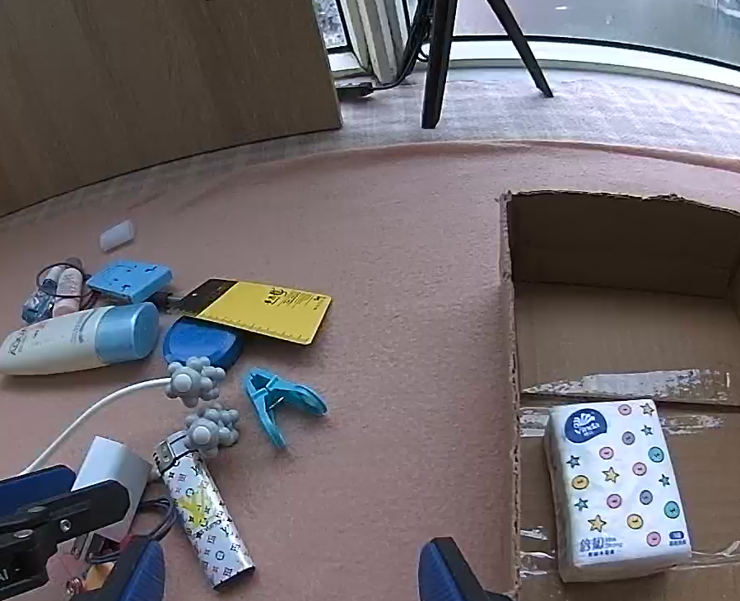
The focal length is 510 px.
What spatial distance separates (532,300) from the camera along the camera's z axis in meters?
0.281

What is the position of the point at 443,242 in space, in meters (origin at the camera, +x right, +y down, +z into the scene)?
(0.048, -0.038, 0.328)

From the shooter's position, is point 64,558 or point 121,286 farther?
point 121,286

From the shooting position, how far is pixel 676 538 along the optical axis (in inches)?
6.25

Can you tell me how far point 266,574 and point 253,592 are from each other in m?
0.011

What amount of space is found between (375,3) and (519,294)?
346mm

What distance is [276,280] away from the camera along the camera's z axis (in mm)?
326

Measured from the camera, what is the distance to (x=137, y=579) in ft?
0.270

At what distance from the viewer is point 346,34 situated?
1.720 ft

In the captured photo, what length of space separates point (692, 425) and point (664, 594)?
88 mm

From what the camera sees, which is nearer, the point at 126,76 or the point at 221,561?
the point at 221,561

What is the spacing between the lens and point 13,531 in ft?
0.429

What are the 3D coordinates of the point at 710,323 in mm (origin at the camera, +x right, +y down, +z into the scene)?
(205, 0, 256)

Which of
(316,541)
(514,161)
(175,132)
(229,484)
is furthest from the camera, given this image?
(175,132)

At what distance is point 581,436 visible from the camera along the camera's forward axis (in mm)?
195

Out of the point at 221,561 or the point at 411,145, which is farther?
the point at 411,145

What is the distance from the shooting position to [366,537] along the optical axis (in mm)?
208

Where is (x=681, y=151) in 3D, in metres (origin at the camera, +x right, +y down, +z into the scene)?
(0.279, -0.148, 0.381)

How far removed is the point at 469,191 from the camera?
0.361 metres

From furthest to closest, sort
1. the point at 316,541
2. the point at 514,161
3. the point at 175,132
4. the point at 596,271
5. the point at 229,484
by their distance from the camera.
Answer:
the point at 175,132, the point at 514,161, the point at 596,271, the point at 229,484, the point at 316,541

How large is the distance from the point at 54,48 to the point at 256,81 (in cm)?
20.6

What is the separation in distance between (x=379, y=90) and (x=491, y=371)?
14.09 inches

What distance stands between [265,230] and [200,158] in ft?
0.529
